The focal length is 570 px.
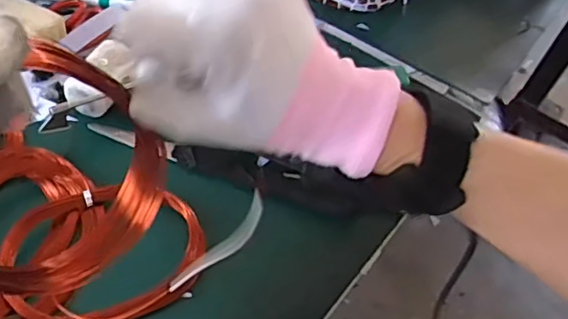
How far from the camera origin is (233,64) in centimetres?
24.3

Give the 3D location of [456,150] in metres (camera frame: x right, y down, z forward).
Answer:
(0.075, -0.005, 0.286)

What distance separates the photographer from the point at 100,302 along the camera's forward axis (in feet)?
1.438

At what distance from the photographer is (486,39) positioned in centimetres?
93.8

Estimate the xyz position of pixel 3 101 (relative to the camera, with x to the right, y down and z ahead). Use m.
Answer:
(-0.100, -0.021, 0.190)

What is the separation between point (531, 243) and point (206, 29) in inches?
7.67

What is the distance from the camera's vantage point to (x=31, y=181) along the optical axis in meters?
0.458

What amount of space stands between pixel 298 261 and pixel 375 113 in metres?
0.239

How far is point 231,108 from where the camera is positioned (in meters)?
0.256

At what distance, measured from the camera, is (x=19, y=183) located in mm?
452

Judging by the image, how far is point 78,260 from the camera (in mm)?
287

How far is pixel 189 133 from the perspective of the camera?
26.2cm

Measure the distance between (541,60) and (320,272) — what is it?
105.3cm

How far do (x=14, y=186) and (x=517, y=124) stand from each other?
52.25 inches

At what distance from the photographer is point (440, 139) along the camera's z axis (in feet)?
0.945

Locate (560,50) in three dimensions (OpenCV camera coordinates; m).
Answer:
(0.537, -0.225, 1.287)
